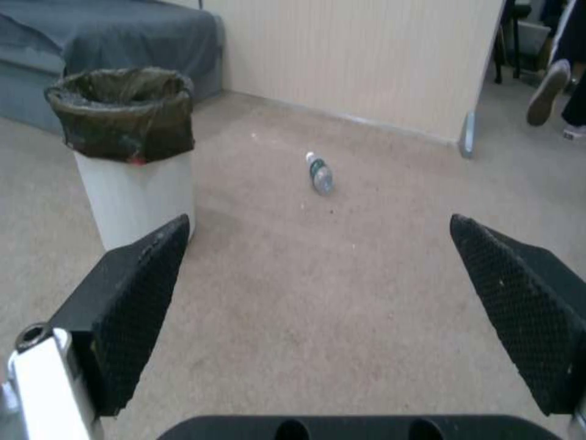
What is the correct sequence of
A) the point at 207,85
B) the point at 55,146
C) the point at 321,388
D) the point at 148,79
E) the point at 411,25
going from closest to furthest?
1. the point at 321,388
2. the point at 148,79
3. the point at 55,146
4. the point at 411,25
5. the point at 207,85

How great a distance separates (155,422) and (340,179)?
76.0 cm

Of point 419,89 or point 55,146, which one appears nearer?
point 55,146

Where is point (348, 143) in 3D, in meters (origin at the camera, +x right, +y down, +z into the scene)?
(0.223, -0.240, 1.244)

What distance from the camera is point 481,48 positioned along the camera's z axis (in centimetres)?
122.8

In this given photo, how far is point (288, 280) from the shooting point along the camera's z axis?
24.58 inches

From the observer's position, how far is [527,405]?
46.3cm

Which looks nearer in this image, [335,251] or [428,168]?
[335,251]

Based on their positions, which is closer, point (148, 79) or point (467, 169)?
point (148, 79)

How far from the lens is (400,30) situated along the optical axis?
130.4 centimetres

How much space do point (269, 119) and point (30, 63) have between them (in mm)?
869

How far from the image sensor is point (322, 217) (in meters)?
0.817

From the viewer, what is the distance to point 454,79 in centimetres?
130.4

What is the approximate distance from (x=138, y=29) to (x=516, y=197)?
4.591 feet

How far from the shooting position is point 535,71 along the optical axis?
2885mm

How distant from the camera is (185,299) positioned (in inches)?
22.22

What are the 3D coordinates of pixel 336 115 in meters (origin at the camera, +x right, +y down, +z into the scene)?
(0.212, -0.406, 1.529)

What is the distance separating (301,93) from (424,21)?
24.33 inches

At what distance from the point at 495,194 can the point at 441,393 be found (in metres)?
0.772

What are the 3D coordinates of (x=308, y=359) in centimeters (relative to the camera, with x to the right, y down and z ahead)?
(2.3, 17.1, 48.9)

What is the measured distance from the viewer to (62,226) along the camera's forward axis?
2.319 ft

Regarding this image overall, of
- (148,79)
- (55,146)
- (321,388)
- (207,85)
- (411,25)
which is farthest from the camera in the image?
(207,85)

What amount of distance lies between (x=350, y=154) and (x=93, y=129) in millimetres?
867
